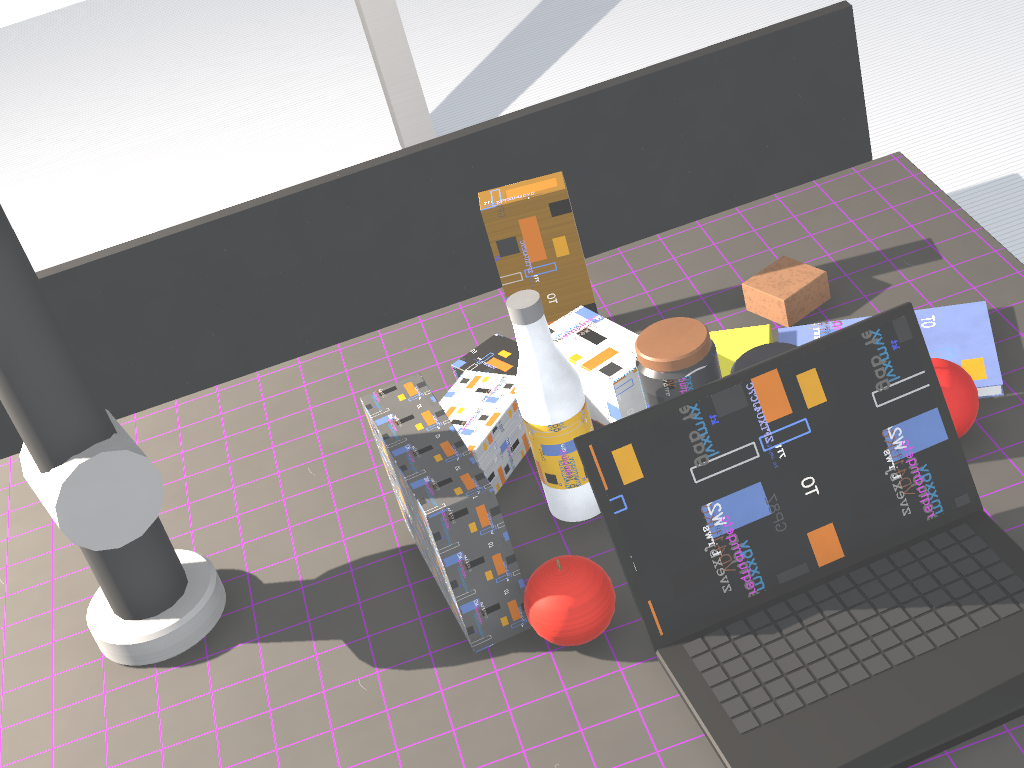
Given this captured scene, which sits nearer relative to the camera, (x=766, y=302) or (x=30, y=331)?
(x=30, y=331)

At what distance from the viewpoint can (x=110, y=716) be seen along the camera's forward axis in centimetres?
146.4

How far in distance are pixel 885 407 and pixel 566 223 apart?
444 millimetres

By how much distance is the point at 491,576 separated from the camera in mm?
1380

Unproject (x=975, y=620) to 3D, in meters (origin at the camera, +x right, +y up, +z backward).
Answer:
(0.365, -0.186, -1.289)

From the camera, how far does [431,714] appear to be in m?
1.37

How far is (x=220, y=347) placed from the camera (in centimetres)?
199.0

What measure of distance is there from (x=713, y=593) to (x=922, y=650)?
0.575 ft

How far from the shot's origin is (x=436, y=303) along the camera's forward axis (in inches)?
79.89

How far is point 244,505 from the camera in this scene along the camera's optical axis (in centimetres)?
167.4

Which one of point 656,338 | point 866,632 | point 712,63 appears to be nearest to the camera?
point 866,632

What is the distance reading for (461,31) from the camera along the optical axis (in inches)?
182.87

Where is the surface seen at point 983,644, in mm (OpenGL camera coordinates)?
(365, -202, -1268)

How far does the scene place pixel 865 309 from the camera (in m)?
1.69

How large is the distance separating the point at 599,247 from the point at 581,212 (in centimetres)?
5.6

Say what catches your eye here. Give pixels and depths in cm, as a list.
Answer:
- box [538,243]: 169.1 cm

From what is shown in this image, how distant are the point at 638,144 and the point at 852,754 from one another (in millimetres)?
959

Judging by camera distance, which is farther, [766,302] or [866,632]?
[766,302]
